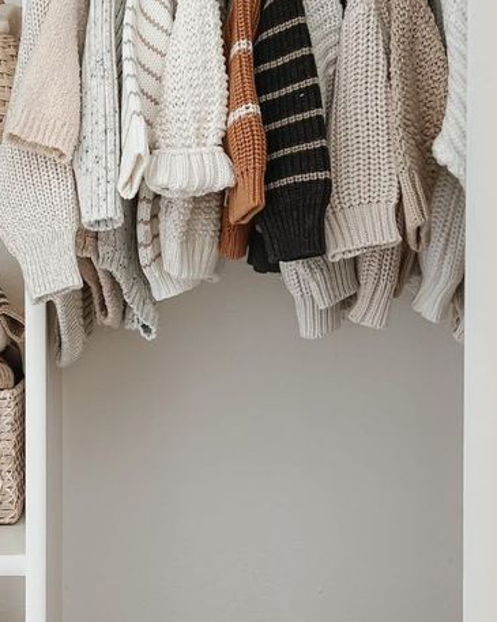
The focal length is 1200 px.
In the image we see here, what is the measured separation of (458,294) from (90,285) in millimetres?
394

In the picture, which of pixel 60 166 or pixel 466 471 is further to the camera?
pixel 60 166

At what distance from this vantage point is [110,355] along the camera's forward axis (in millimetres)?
1679

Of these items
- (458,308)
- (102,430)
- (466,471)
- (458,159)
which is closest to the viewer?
(466,471)

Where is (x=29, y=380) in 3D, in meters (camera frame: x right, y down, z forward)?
(-0.23, 0.07, 1.27)

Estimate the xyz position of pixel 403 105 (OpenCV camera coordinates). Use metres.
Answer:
(0.15, -0.20, 1.20)

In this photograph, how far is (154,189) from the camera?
1126 millimetres

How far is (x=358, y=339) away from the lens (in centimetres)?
171

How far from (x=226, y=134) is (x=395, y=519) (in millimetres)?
768

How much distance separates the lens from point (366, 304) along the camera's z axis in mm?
1290

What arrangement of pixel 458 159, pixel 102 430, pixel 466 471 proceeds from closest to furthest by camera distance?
pixel 466 471
pixel 458 159
pixel 102 430

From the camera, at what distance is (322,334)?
1339mm

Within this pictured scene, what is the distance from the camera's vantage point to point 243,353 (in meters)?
1.70

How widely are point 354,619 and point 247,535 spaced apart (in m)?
0.20

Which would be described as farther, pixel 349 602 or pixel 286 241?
pixel 349 602

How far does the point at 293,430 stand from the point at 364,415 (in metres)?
0.10

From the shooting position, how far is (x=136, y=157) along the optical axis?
43.1 inches

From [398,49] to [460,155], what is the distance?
0.18 metres

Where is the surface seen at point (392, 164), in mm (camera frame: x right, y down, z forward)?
(136, -138, 1167)

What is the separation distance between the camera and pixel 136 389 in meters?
1.68

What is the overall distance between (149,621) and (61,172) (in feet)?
2.54

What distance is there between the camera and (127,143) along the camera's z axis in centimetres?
110
